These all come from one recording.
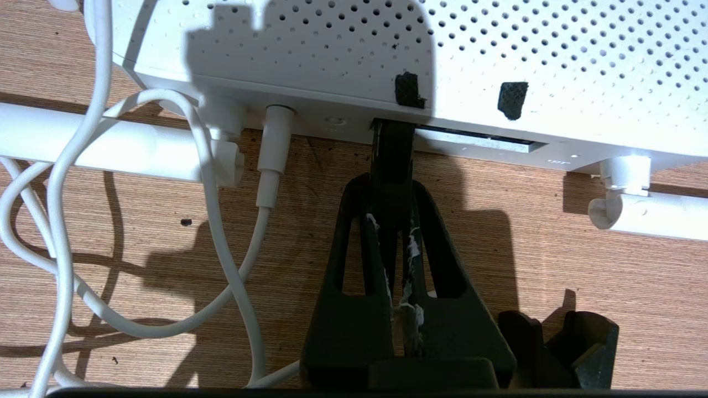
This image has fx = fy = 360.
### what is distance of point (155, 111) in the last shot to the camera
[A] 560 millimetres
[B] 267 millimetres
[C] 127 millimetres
C

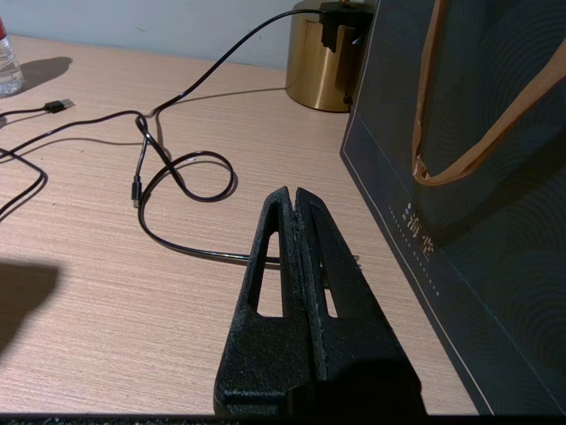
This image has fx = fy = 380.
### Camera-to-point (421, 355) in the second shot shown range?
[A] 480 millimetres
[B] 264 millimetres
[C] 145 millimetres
B

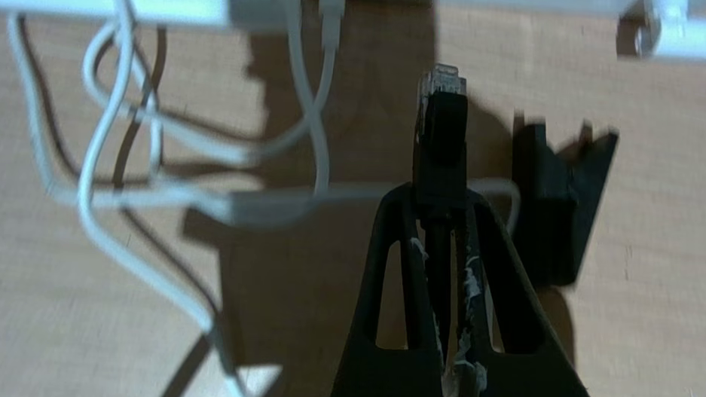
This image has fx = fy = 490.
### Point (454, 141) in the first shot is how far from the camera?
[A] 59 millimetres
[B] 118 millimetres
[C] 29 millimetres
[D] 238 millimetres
B

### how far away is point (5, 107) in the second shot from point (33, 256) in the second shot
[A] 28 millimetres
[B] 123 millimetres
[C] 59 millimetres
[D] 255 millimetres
D

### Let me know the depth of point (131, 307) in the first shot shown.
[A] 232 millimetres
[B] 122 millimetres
B

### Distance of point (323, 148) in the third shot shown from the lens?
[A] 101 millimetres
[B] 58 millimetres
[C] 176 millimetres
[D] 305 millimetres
C

